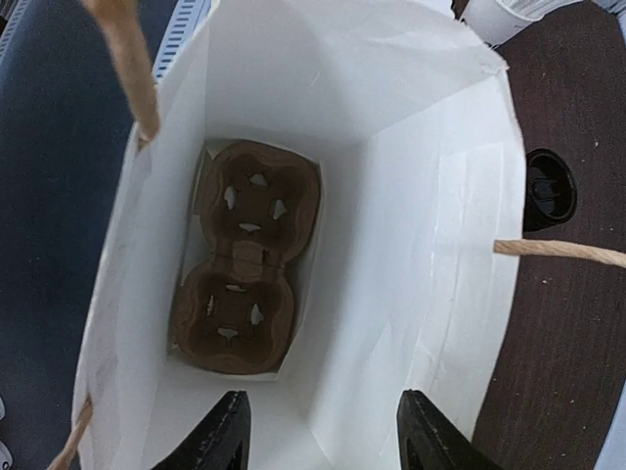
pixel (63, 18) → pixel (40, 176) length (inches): 10.3
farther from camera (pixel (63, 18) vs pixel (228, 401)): pixel (63, 18)
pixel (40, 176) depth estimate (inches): 12.9
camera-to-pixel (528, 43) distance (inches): 15.1
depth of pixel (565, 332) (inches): 14.6
